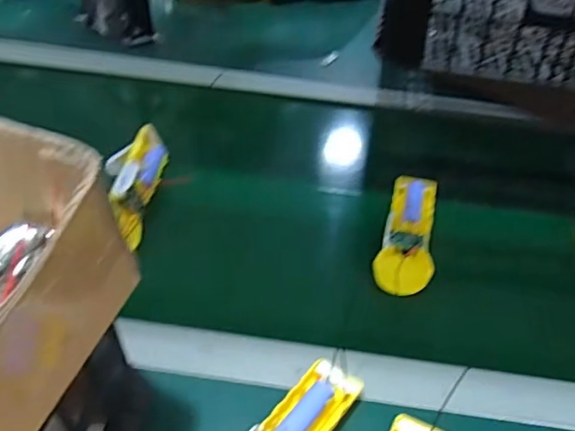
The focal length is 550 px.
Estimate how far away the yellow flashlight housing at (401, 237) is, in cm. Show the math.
Endpoints: (427, 179), (395, 296)
Physical span ≈ 12.3 cm
Span in pixels = √((427 - 395)² + (296 - 179)²) = 121 px
Distance from the camera = focal length × physical span / span in pixels = 550 × 12.3 / 121 = 55.9 cm
